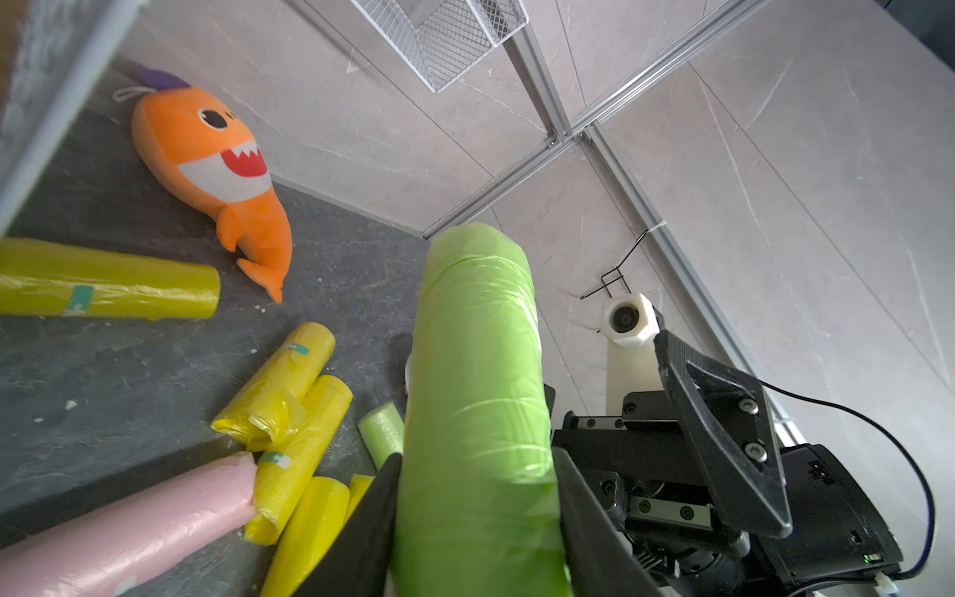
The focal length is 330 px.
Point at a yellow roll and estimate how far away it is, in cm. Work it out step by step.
Location: (263, 413)
Endpoints: (259, 369), (301, 407)
Apparent size = √((301 - 259)² + (407 - 369)²) = 57 px
Actual size ≈ 5.5 cm
Distance = focal length · actual size / apparent size = 330 · 5.5 / 57 = 31.8 cm
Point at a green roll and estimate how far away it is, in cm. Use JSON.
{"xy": [479, 542], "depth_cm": 6.6}
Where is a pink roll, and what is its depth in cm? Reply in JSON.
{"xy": [114, 548], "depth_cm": 20.4}
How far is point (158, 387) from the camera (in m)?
0.289
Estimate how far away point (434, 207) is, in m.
0.826
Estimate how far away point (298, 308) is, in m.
0.445
